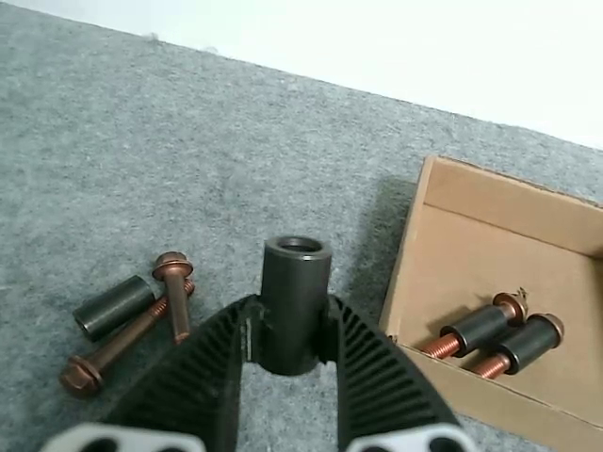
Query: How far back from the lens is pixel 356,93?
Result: It's roughly 42.7 cm from the lens.
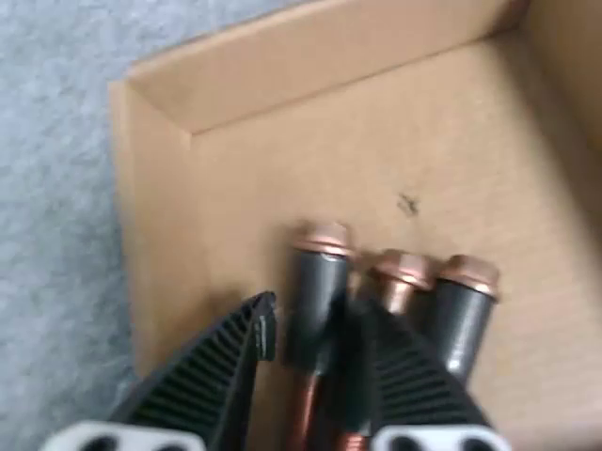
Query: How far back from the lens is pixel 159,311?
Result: It's roughly 11.6 cm from the lens.
